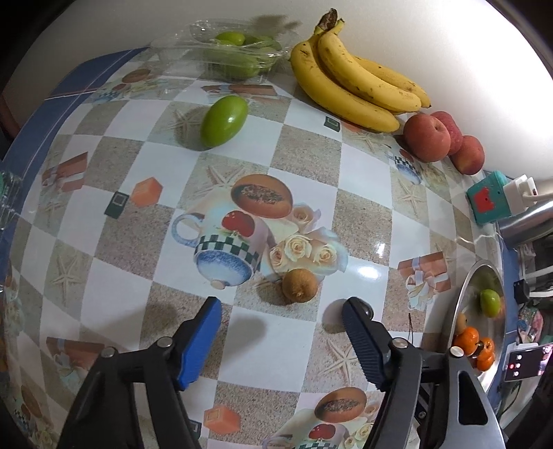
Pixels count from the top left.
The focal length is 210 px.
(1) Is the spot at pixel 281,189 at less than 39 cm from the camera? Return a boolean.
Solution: True
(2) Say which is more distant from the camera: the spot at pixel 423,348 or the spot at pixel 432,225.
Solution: The spot at pixel 432,225
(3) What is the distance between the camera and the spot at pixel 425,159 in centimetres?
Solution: Approx. 23.6 cm
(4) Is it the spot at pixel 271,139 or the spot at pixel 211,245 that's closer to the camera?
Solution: The spot at pixel 211,245
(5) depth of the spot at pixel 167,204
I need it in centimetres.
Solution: Approx. 15.9 cm
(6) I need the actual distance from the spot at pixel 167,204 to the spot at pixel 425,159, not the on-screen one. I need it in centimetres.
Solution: Approx. 32.7 cm
